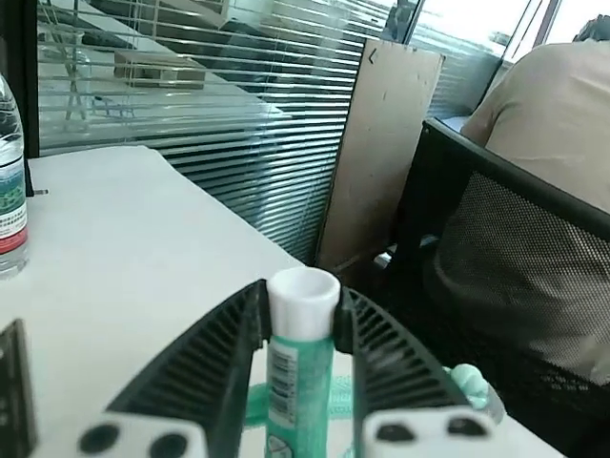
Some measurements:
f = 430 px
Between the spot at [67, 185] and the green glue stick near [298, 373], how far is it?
About 49.4 cm.

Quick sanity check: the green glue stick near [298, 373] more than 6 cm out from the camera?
Yes.

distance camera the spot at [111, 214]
About 50.0 cm.

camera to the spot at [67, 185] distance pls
About 51.7 cm.

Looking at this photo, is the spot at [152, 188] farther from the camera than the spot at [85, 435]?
Yes.

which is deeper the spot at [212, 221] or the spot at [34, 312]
The spot at [212, 221].

